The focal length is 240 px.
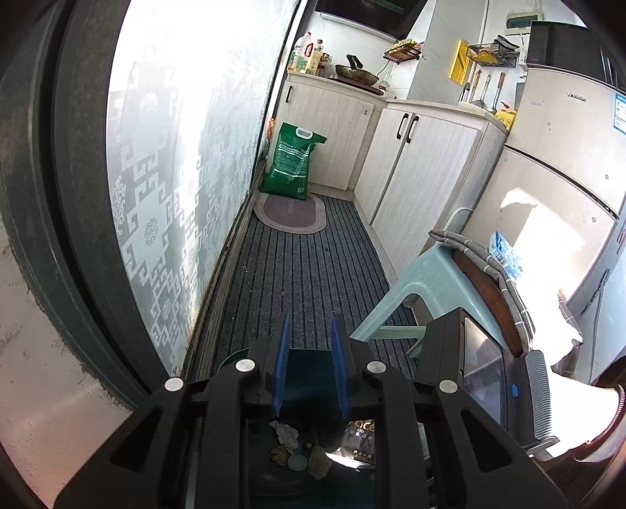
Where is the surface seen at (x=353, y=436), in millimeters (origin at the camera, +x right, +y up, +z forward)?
(39, -163, 175)

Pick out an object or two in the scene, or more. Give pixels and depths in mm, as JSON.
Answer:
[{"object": "pale green plastic stool", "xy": [425, 290], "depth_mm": 312}, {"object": "pack", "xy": [360, 439], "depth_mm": 172}, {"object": "bin", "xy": [304, 369], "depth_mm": 316}, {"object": "folded grey cloth", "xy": [481, 259], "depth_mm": 232}]

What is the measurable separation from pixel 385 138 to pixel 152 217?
47.68 inches

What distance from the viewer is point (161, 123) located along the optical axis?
15.7 cm

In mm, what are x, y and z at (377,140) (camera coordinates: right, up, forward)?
(380, 672, 1213)

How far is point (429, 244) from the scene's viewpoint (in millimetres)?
717

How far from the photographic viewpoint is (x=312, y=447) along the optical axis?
390 mm

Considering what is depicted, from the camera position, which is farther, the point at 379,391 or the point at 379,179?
the point at 379,179

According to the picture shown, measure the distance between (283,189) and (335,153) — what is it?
395 millimetres

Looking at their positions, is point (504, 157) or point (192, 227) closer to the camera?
point (192, 227)

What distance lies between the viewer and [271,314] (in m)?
0.682

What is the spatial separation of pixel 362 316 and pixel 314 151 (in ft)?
3.349

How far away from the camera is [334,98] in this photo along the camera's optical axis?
1140mm

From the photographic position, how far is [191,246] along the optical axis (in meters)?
0.346

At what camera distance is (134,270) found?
0.571 feet

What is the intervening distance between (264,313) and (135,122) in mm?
617

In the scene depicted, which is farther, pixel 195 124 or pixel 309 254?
pixel 309 254

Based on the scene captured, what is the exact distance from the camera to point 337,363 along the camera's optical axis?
89mm
